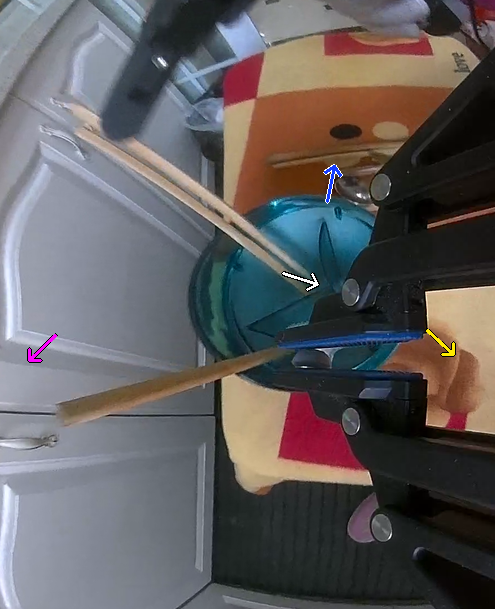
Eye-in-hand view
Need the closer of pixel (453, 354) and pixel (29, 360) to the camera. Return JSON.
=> {"result": "pixel (453, 354)"}
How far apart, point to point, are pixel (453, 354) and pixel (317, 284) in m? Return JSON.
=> {"result_m": 0.144}
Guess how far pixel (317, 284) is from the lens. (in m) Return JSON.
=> {"result_m": 0.220}
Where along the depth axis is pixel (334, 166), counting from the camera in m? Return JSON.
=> {"result_m": 0.342}
